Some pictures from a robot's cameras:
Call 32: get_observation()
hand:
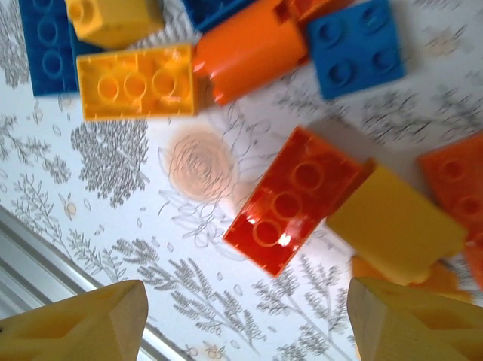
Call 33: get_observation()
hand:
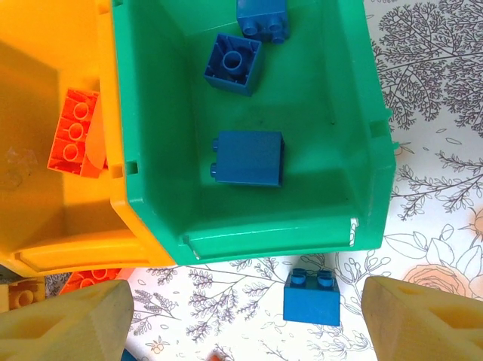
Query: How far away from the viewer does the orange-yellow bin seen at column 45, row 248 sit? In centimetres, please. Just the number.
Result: 19.1
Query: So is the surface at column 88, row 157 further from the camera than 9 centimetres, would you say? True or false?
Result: True.
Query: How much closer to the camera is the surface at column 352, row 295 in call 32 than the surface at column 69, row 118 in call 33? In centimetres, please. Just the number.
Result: 13.2
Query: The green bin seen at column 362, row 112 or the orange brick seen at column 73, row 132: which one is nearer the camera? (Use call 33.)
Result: green bin
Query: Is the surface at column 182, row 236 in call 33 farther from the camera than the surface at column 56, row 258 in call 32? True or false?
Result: False.
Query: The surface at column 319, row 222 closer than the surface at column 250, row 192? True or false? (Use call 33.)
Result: True.
